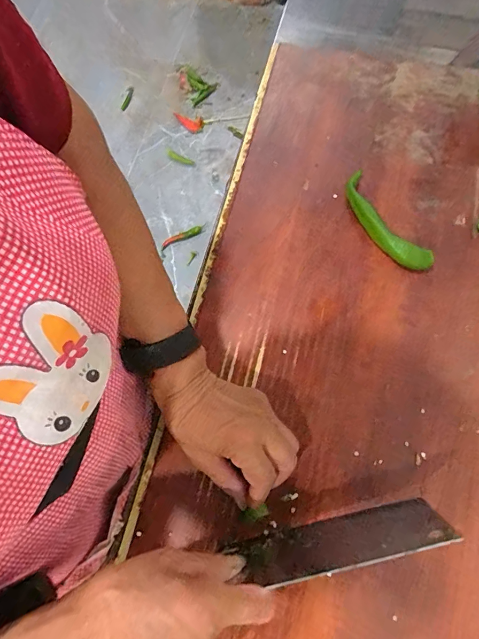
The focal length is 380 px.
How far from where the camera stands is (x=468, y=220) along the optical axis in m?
0.421

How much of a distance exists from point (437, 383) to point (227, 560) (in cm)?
24.7

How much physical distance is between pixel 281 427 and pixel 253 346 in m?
0.091

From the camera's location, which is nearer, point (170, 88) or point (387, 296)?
point (387, 296)

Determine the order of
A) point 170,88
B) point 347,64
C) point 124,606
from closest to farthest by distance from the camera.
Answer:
point 124,606 < point 347,64 < point 170,88

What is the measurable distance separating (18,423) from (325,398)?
10.35 inches

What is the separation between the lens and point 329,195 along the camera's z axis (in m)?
0.436

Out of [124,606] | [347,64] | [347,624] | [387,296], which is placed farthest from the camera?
[347,64]

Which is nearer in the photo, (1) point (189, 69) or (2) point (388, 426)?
(2) point (388, 426)

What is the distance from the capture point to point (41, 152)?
0.650ft

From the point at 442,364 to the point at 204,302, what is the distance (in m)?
0.247

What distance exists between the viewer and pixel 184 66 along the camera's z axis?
146.5cm

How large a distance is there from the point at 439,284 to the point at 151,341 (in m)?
0.303

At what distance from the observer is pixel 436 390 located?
1.187ft

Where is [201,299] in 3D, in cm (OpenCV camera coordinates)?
(-4.0, -2.1, 41.1)

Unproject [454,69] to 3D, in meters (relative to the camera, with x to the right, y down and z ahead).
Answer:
(0.274, -0.318, 0.489)

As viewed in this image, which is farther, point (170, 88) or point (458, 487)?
point (170, 88)

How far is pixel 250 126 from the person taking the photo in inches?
18.55

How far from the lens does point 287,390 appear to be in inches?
14.66

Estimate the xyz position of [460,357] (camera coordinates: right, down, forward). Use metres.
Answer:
(0.218, 0.038, 0.372)

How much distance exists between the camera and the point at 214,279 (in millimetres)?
413

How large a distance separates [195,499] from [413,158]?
1.455 ft

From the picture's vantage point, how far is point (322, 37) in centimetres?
53.8
